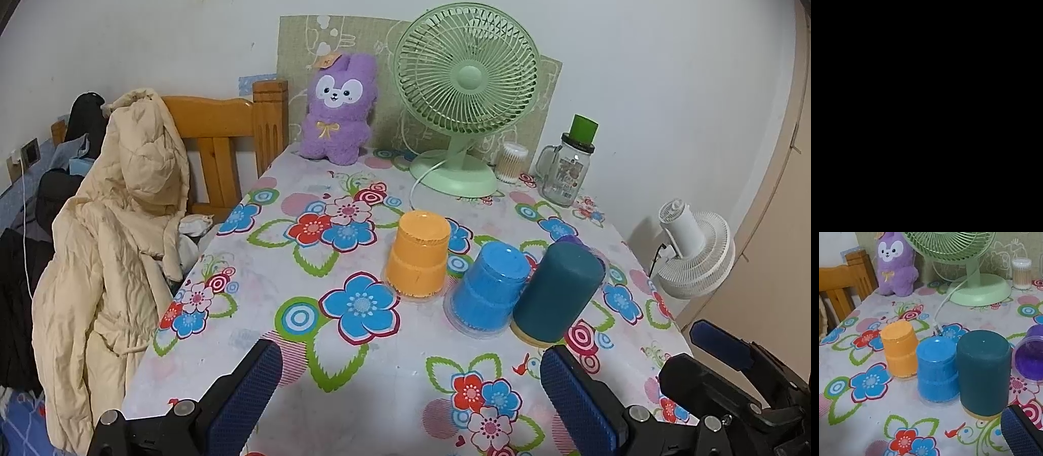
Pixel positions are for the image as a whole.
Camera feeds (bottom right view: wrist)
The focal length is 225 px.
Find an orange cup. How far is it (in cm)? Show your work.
Pixel: (899, 350)
Endpoints: (895, 321), (908, 377)
Size in pixels = √((908 - 895)² + (377 - 321)²) = 57 px
Physical size ≈ 9.5 cm
Distance = focal length · physical size / size in pixels = 225 · 9.5 / 57 = 37.5 cm
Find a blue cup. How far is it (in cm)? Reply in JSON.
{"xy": [937, 369], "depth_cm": 28.1}
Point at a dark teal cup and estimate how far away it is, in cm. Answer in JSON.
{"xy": [984, 371], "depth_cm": 22.4}
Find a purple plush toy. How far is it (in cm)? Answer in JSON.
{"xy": [894, 262], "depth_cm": 62.2}
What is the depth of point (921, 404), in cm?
32.7
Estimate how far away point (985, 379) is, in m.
0.230
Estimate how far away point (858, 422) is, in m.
0.323
